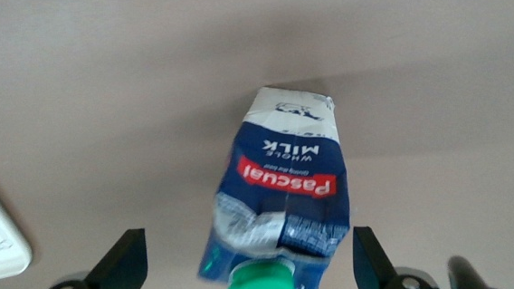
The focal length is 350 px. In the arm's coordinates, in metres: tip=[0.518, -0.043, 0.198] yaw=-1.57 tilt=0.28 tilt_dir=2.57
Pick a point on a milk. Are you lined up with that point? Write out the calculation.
Milk: at (289, 168)
Where the gripper would land: (250, 232)
Offset right in the image: about 0.014 m
Offset up in the image: about 0.010 m
Image right, in the arm's axes = (cos(yaw), sin(yaw)) = (cos(-1.57), sin(-1.57)) = (0.001, -1.000)
Image up, in the arm's axes = (-sin(yaw), cos(yaw)) = (1.000, 0.001)
Move = offset right * image right + offset up * image up = 0.014 * (0.001, -1.000) + 0.010 * (1.000, 0.001) = (0.010, -0.014) m
Goal = tip + move = (0.518, -0.043) + (0.010, -0.014) = (0.528, -0.057) m
Distance to move = sqrt(0.010^2 + (-0.014)^2) = 0.017 m
Lined up (within 0.02 m)? 0.017 < 0.02, so yes
